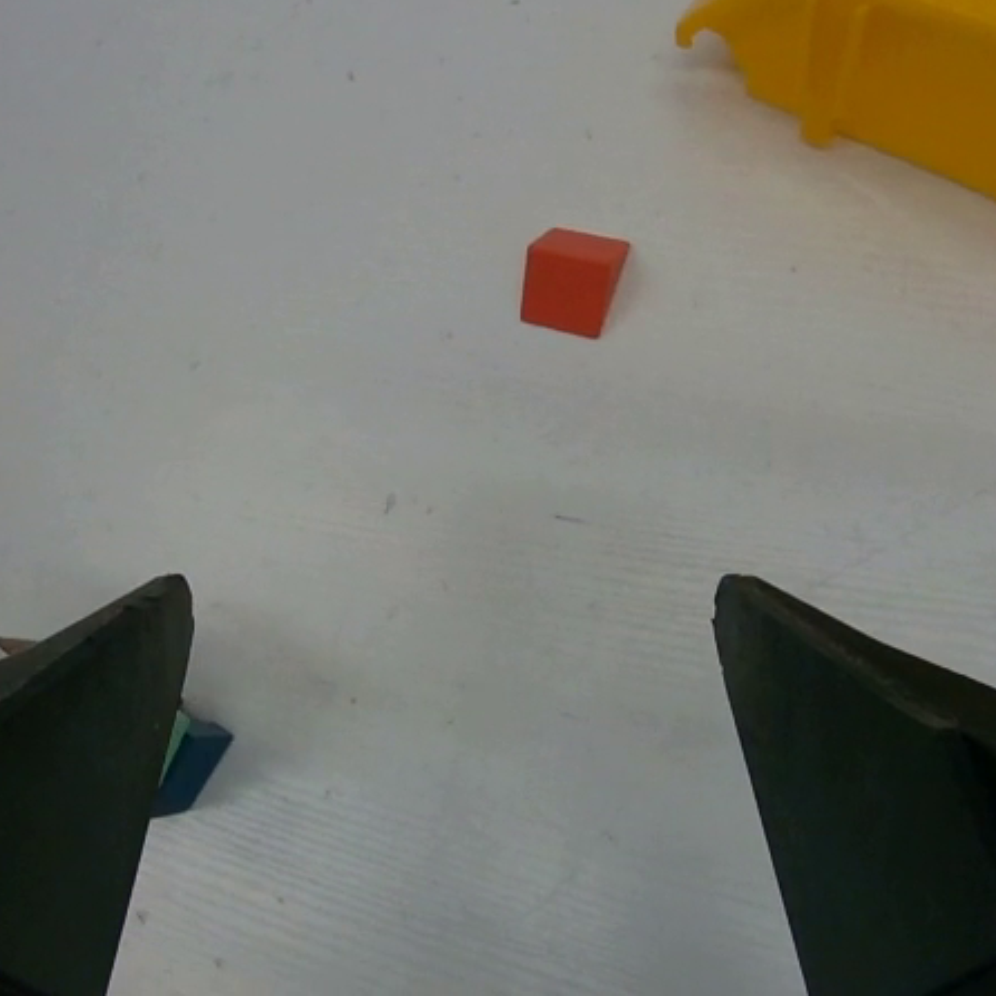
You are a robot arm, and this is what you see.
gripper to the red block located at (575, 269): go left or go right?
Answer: Right
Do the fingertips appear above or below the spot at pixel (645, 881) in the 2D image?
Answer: Above
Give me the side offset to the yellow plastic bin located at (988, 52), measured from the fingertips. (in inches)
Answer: Right: 5.7 inches
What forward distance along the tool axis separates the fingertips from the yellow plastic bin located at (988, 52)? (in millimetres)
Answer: Around 159 millimetres
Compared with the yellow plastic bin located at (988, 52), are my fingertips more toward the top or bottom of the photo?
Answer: Bottom
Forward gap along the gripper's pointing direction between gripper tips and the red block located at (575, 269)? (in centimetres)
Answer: Around 16.3 centimetres
